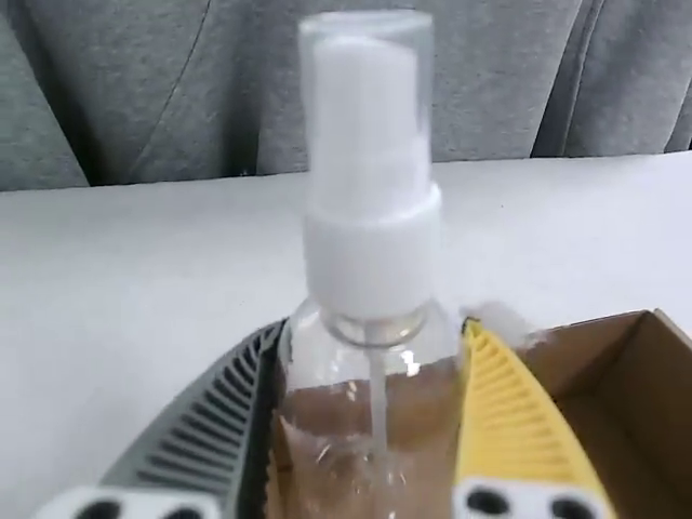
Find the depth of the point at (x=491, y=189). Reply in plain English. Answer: 329 millimeters, roughly.
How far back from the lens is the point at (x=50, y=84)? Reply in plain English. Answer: Roughly 282 millimeters.
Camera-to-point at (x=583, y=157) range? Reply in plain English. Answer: 374 millimeters from the camera.
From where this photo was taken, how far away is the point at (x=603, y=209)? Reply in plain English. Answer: Close to 323 millimeters.
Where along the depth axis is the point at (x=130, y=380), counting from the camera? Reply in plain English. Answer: Roughly 202 millimeters.
